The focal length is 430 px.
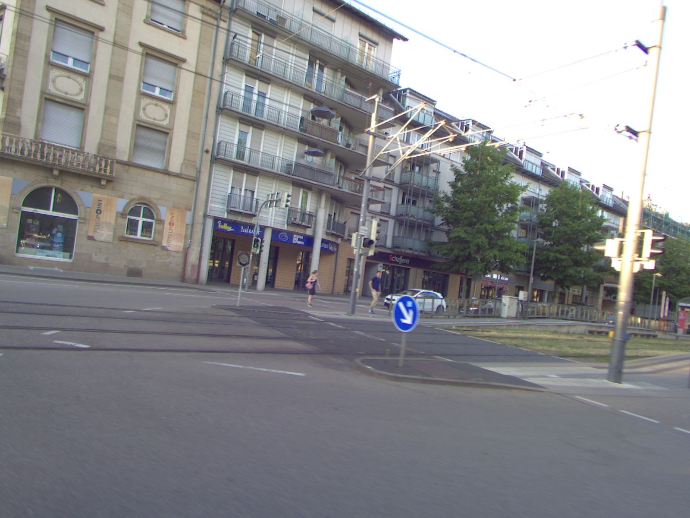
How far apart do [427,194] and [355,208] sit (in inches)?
295

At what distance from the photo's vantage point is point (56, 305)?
9.72m

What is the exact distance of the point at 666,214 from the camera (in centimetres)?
6753

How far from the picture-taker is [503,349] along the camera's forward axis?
1277cm

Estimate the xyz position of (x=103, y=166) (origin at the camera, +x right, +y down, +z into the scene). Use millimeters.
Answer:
(-11784, -4328, 20847)

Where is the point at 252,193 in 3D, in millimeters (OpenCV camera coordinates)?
(-5717, -3863, 26266)

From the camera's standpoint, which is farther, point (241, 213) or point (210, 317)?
point (241, 213)

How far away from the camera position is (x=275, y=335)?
958 cm

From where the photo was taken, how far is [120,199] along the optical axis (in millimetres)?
21734

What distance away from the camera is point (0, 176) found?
19020 millimetres

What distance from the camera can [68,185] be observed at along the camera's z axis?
67.2 feet

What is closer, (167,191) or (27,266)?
(27,266)

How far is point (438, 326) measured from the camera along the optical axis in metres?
17.3

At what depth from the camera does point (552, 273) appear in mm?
43954

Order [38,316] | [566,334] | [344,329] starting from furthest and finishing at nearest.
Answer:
[566,334] → [344,329] → [38,316]

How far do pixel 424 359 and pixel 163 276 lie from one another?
18.2m

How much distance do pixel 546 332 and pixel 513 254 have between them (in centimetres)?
1259

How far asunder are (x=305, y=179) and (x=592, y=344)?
18.1 m

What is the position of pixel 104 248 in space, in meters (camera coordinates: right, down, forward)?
(-12.12, -0.49, 21.42)

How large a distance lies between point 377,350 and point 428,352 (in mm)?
1494

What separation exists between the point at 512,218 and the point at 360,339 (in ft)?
87.3

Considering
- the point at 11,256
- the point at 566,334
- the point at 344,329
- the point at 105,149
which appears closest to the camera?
the point at 344,329

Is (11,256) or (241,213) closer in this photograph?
(11,256)
